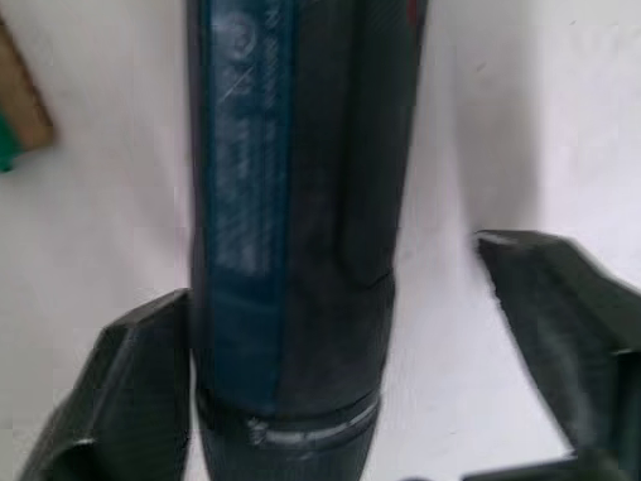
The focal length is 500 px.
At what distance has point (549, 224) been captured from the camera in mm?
107

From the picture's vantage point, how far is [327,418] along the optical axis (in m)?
0.086

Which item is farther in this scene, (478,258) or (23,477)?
(478,258)

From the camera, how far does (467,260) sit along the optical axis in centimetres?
10.9

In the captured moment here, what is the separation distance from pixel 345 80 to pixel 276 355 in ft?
0.141

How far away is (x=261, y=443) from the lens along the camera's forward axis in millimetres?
85

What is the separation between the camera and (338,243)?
7.5 centimetres

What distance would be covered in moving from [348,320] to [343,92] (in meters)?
0.035

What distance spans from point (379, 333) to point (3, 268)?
0.284ft

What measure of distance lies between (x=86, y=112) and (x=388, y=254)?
66 millimetres

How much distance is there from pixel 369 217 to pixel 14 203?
7.8 centimetres

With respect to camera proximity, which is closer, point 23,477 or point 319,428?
point 23,477

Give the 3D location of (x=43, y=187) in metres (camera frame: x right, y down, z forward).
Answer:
(-0.058, -0.011, 0.101)

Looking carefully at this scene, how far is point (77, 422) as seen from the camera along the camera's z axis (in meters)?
0.063

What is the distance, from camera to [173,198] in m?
0.100

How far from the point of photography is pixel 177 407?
0.277 ft

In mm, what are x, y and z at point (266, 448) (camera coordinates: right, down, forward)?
(-9, 36, 85)

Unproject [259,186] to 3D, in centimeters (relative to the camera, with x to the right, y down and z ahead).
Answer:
(-0.9, -0.8, 7.0)

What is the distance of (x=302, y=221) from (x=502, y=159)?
0.053m

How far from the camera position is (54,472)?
6.0cm
